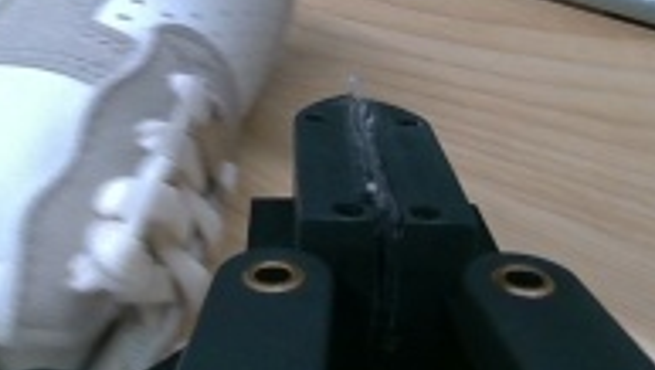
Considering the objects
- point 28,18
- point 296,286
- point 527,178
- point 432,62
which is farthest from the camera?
point 432,62

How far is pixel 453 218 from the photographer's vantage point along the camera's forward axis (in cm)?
7.9

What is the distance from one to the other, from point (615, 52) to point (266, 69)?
0.317 feet

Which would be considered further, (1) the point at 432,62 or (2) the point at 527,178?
(1) the point at 432,62

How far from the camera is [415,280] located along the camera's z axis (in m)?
0.079

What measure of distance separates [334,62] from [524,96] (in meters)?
0.053

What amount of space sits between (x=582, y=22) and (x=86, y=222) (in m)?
0.153

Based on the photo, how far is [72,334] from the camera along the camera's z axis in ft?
0.365

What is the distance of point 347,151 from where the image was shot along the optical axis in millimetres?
93

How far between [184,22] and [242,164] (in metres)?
0.060

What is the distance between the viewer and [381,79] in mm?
203

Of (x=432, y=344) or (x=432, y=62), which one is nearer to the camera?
(x=432, y=344)

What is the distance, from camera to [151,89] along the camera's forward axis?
12.6 centimetres

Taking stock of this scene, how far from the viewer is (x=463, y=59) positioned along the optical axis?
204mm

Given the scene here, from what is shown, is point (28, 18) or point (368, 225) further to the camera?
point (28, 18)

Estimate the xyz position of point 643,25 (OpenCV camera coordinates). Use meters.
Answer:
(0.087, -0.044, 0.205)

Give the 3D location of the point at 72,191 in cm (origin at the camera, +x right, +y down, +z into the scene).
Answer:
(-3.9, 0.1, 11.3)

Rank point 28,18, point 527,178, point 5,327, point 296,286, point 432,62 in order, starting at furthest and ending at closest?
point 432,62
point 527,178
point 28,18
point 5,327
point 296,286

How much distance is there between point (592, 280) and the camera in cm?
16.2

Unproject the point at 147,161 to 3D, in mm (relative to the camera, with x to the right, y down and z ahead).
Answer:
(-30, -4, 122)

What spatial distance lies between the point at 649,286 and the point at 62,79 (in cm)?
12.5

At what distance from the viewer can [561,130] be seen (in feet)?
0.611

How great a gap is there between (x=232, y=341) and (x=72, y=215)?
0.187 feet
